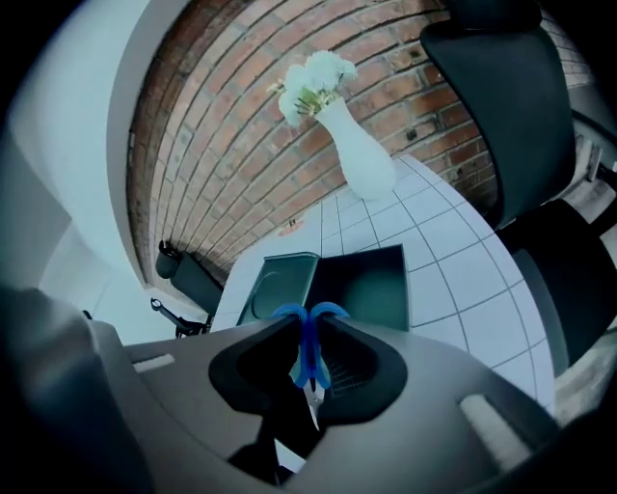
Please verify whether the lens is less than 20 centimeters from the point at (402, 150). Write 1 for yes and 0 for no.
0

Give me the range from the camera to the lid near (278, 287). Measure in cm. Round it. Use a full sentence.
The photo places the lid near (278, 287) at a depth of 22 centimeters.

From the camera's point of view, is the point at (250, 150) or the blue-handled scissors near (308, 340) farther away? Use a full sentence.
Measured from the camera, the farther of the blue-handled scissors near (308, 340) and the point at (250, 150) is the point at (250, 150).

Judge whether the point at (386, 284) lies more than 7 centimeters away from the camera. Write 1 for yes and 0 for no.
1

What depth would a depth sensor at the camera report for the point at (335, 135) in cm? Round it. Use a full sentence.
From where the picture was taken, the point at (335, 135) is about 22 centimeters away.

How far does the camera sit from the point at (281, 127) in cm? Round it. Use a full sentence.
From the viewpoint of this photo, the point at (281, 127) is 30 centimeters away.

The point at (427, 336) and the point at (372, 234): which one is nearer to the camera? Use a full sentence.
Comparing the point at (427, 336) with the point at (372, 234), the nearer to the camera is the point at (427, 336).

